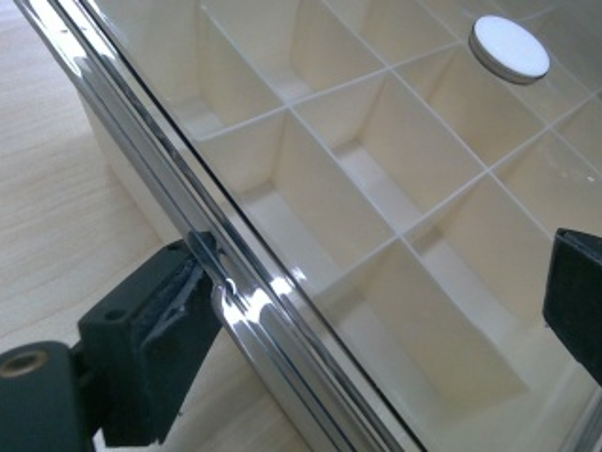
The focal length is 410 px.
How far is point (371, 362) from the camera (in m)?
0.161
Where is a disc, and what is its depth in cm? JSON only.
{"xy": [510, 48], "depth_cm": 16.0}
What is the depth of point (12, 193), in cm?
15.3
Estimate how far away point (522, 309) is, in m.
0.186
